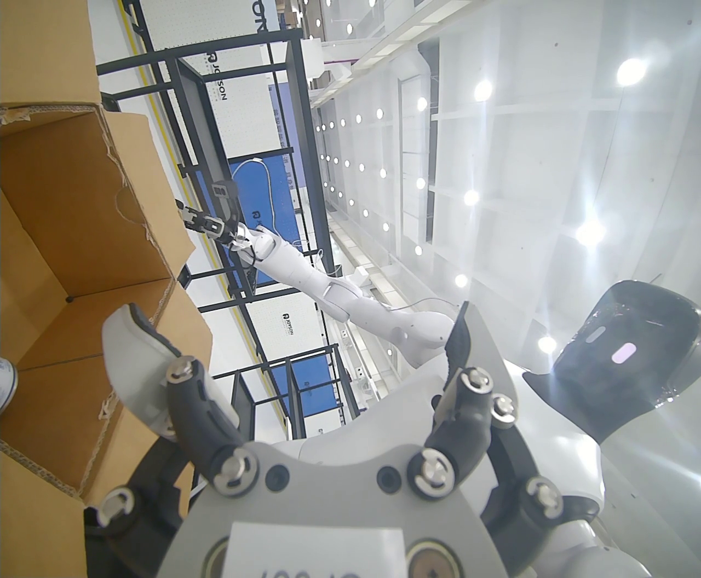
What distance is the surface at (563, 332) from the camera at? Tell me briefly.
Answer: The surface at (563, 332) is at a depth of 3.97 m.
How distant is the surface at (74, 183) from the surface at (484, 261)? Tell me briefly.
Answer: The distance separating the surface at (484, 261) and the surface at (74, 183) is roughly 5.68 m.
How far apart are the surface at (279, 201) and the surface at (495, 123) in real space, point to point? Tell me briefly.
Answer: The distance separating the surface at (279, 201) and the surface at (495, 123) is roughly 3.90 m.
